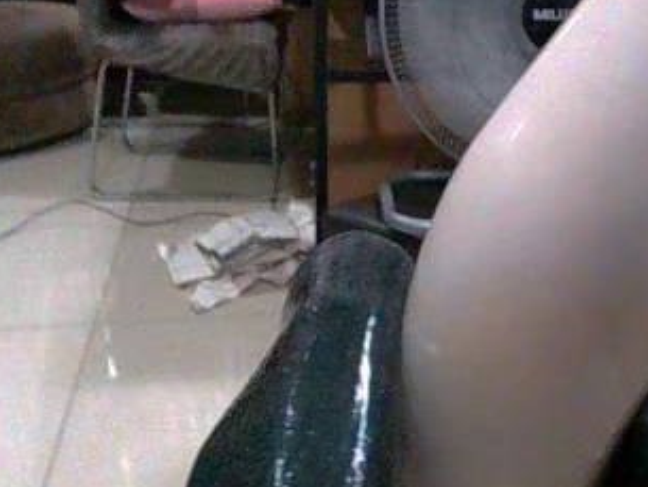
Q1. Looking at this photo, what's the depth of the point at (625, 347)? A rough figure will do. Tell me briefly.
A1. Seen from the camera, the point at (625, 347) lies at a depth of 6 cm.

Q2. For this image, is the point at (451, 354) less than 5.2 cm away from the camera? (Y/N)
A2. N

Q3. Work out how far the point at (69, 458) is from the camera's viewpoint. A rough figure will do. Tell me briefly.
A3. The depth of the point at (69, 458) is 122 cm.

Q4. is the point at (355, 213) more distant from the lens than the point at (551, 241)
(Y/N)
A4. Y

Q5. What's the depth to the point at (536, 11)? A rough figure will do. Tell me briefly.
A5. The camera sees the point at (536, 11) at a depth of 108 cm.

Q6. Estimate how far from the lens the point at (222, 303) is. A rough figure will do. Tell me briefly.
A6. The distance from the camera to the point at (222, 303) is 158 cm.

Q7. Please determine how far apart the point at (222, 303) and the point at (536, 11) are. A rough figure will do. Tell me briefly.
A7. The point at (222, 303) and the point at (536, 11) sit about 79 cm from each other.

